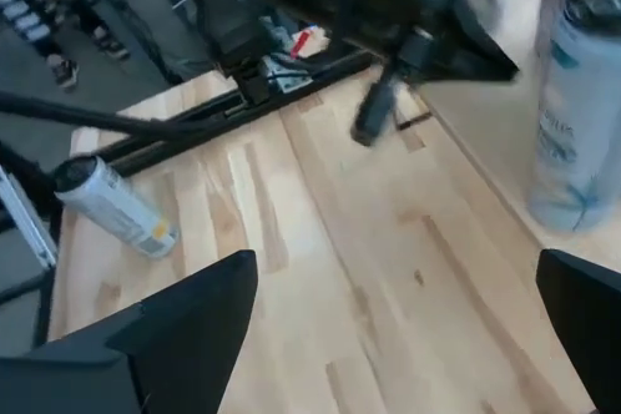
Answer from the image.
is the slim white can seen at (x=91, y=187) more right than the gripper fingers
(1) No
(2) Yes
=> 1
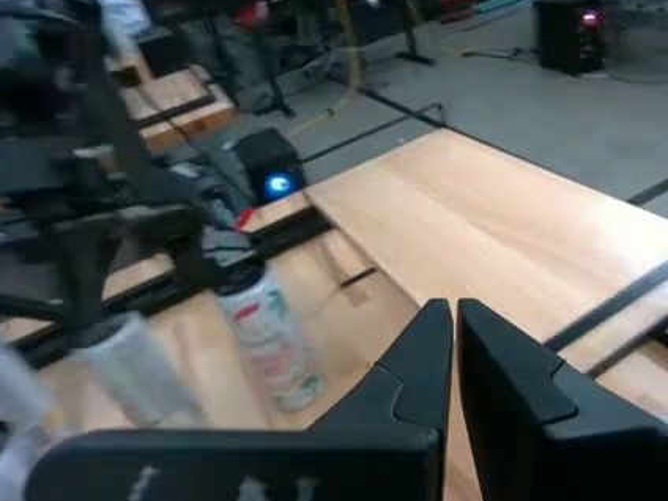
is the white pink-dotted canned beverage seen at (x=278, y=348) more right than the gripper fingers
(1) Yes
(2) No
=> 2
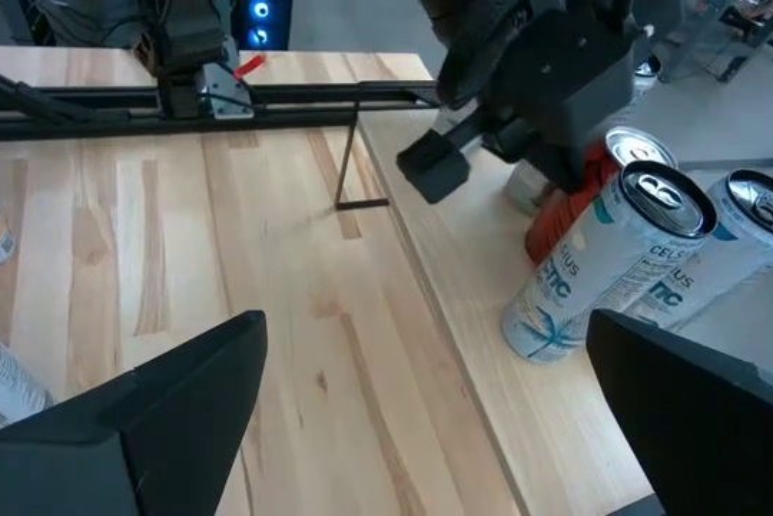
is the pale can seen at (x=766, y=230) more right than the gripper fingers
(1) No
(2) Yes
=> 2
